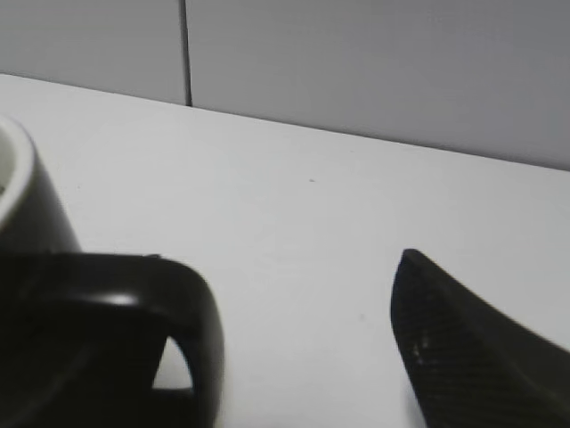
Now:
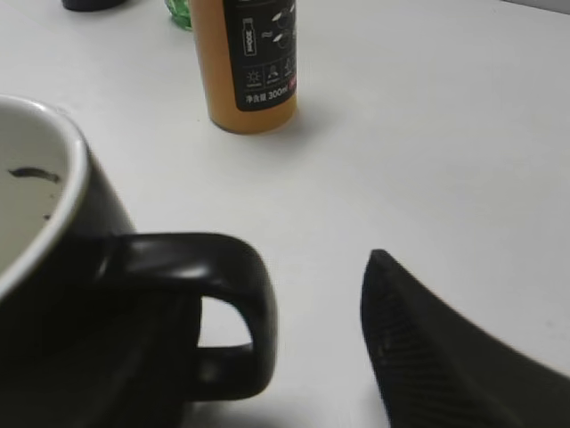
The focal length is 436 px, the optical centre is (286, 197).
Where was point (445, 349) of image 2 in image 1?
on the gripper
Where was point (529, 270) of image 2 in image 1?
out of view
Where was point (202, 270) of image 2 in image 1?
moved
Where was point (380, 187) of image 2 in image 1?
out of view
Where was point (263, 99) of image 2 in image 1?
out of view
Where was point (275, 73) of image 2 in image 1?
out of view
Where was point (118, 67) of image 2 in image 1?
out of view
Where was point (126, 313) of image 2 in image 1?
on the gripper
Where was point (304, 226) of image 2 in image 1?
out of view
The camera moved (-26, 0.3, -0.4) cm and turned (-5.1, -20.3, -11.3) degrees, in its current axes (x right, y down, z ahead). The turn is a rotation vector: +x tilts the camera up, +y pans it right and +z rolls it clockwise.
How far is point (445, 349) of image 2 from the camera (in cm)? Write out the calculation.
Same point in image 1: it moves with the camera, so can't triangulate
Depth by eye ≈ 7.6 cm
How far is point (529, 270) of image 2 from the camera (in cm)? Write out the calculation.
Same point in image 1: out of view, so can't triangulate
Depth by eye ≈ 16.1 cm
